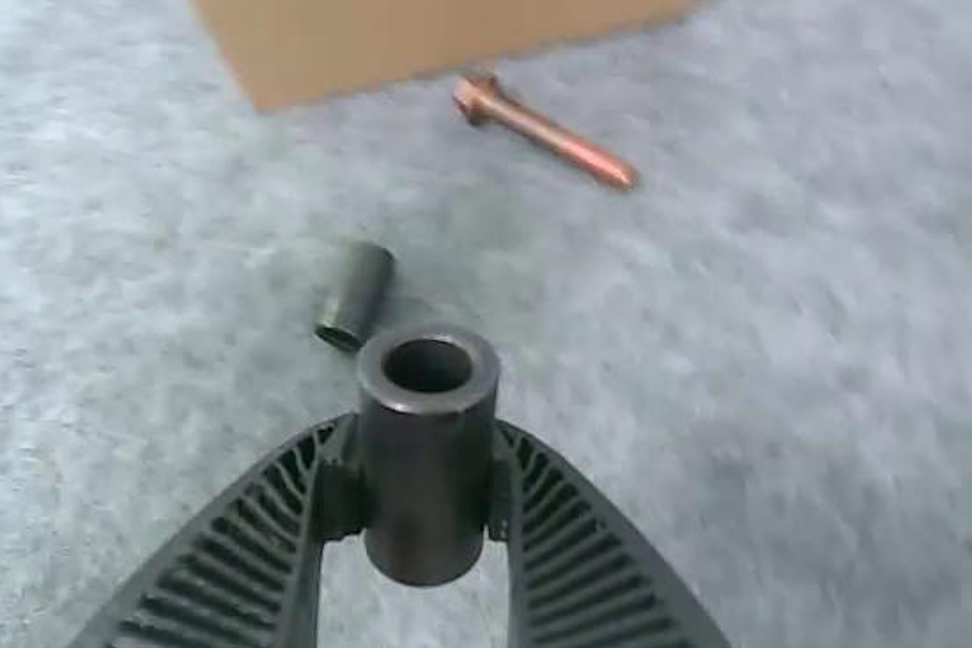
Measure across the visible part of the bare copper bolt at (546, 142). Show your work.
Real size ~ 7.2 cm
Edge pixels: (458, 84), (615, 187)
Apparent size = sqrt((615 - 458)**2 + (187 - 84)**2) = 188 px
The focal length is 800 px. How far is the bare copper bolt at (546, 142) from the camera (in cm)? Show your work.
Depth = focal length * real size / apparent size = 800 * 7.2 / 188 = 30.6 cm
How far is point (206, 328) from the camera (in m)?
0.29
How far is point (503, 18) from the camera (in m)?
0.31
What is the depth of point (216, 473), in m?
0.26
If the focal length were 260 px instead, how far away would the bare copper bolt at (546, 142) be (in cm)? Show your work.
Depth = focal length * real size / apparent size = 260 * 7.2 / 188 = 10.0 cm
